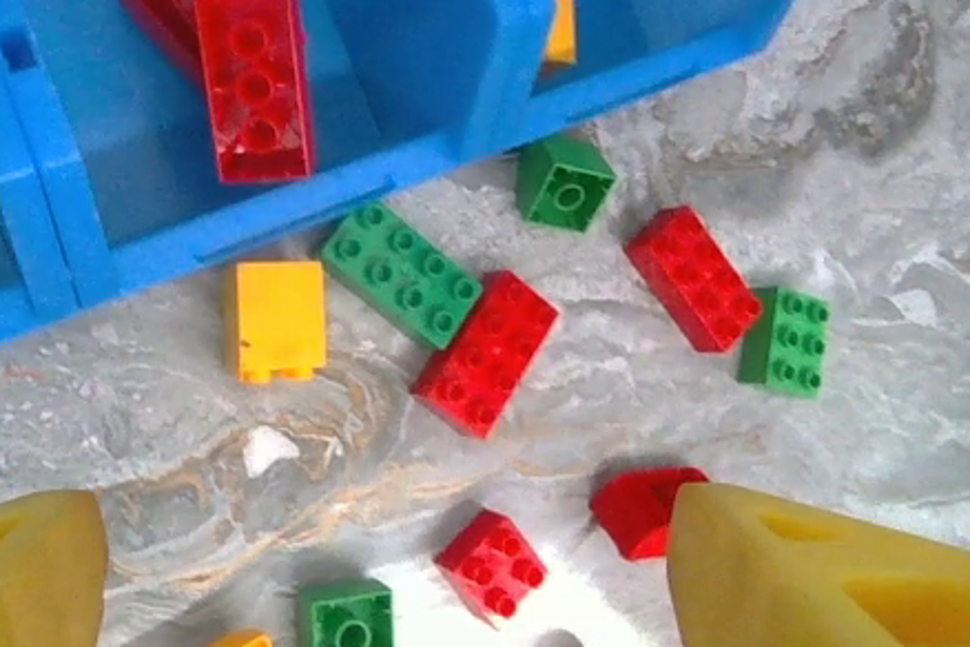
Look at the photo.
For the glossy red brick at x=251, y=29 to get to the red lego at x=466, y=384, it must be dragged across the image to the right.
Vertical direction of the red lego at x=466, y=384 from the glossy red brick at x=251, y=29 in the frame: down
